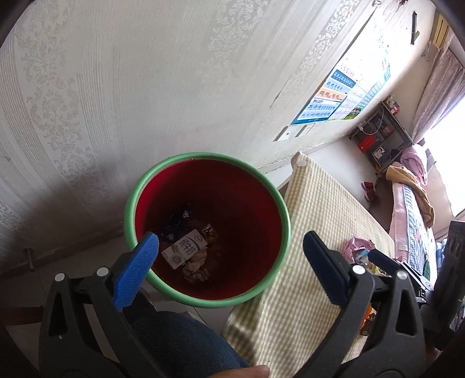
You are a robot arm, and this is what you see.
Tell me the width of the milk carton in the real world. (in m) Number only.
0.052
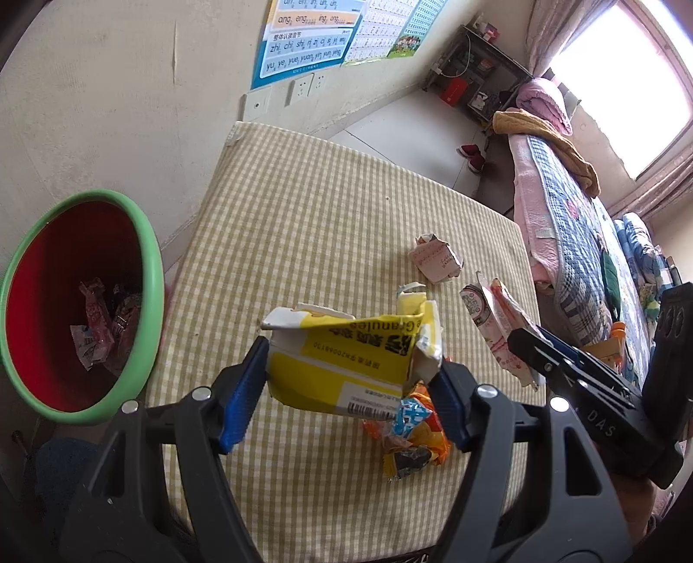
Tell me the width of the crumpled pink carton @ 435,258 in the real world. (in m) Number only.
0.051
